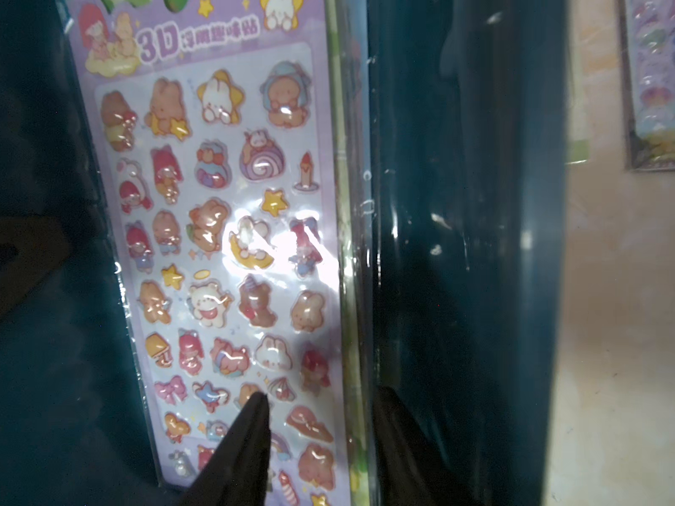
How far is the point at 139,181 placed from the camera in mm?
109

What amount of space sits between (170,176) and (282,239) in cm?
5.0

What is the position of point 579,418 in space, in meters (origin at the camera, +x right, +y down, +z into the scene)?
(0.127, 0.081, 0.158)

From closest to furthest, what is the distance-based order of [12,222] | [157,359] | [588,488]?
[12,222], [157,359], [588,488]

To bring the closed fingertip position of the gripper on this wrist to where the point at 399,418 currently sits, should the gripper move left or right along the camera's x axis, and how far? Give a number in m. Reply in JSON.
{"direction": "right", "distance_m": 0.021}

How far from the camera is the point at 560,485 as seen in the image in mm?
156

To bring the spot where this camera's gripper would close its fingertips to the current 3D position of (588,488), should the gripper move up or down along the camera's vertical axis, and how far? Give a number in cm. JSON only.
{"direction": "down", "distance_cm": 6.3}

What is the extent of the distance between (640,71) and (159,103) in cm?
25.4

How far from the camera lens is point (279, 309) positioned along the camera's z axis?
11.4cm

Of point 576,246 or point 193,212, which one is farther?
point 576,246

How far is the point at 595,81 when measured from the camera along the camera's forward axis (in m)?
0.176

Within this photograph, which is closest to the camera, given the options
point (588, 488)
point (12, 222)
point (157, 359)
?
point (12, 222)

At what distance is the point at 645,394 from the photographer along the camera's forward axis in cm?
15.2

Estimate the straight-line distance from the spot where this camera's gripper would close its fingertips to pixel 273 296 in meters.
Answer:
0.043

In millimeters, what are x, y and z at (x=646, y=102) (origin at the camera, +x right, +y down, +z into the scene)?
(174, -79, 167)

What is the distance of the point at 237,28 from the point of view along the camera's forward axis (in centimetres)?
8.9

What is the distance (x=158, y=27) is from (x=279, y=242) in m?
0.081

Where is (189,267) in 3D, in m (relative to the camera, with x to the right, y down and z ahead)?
(-0.063, 0.006, 0.117)

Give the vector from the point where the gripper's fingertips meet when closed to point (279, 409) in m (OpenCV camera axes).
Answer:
(-0.021, 0.014, 0.026)

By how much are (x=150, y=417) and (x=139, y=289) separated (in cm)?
6.4

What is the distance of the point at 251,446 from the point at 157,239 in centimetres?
8.5

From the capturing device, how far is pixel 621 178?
166mm

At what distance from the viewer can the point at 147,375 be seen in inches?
5.31

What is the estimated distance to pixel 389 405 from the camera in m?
0.084

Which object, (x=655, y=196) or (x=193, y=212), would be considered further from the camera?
(x=655, y=196)

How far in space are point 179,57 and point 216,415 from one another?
13.9 centimetres

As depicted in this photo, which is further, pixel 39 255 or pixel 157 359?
pixel 157 359
